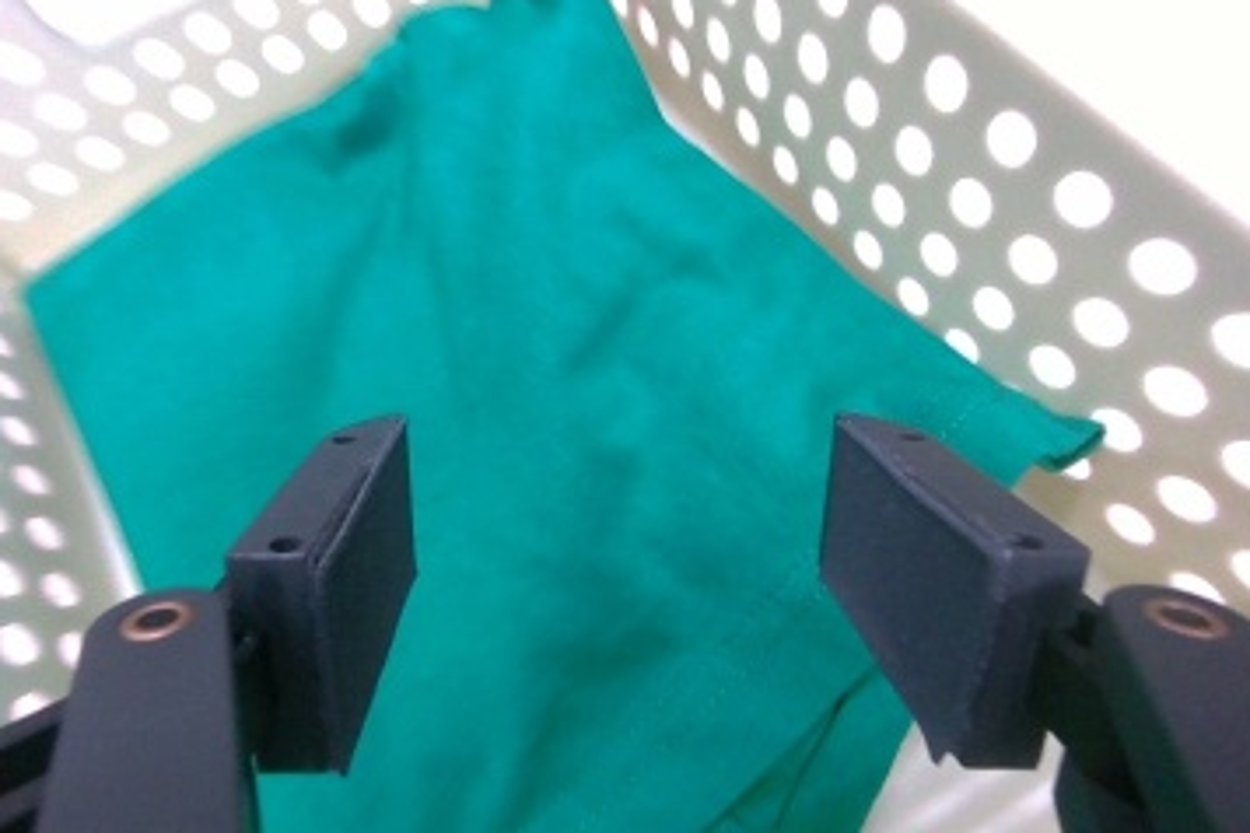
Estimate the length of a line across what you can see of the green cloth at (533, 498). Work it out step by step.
Actual size ≈ 21.5 cm
Edge pixels: (176, 187), (873, 794)
Size in pixels = sqrt((873 - 176)^2 + (794 - 187)^2) = 924 px
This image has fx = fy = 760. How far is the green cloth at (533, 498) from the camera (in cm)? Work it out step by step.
Depth = focal length * actual size / size in pixels = 760 * 21.5 / 924 = 17.7 cm
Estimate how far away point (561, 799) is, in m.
0.14
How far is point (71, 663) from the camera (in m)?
0.16
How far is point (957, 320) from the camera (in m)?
0.16
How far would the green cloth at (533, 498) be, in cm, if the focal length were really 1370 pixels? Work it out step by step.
Depth = focal length * actual size / size in pixels = 1370 * 21.5 / 924 = 31.9 cm
